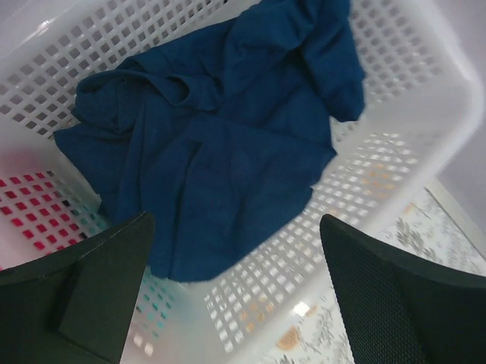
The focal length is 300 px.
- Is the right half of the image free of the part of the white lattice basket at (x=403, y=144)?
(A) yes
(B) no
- B
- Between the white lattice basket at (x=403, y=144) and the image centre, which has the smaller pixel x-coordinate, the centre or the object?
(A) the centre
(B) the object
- A
